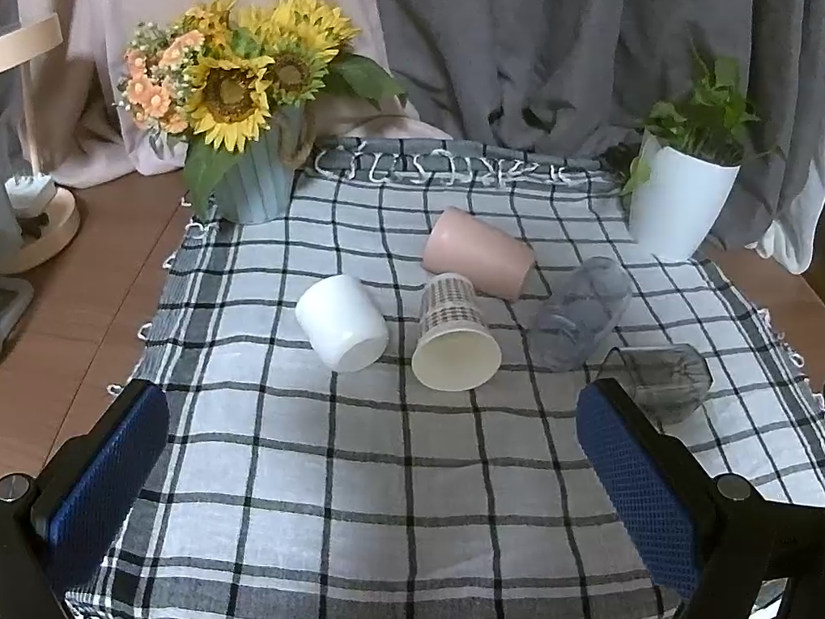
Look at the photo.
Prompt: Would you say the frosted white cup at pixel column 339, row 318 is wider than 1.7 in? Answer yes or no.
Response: Yes.

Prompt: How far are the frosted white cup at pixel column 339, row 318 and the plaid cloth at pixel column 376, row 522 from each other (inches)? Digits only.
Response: 6.5

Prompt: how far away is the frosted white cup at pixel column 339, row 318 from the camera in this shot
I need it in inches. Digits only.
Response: 15.7

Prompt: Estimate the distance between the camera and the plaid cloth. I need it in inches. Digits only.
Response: 12.1

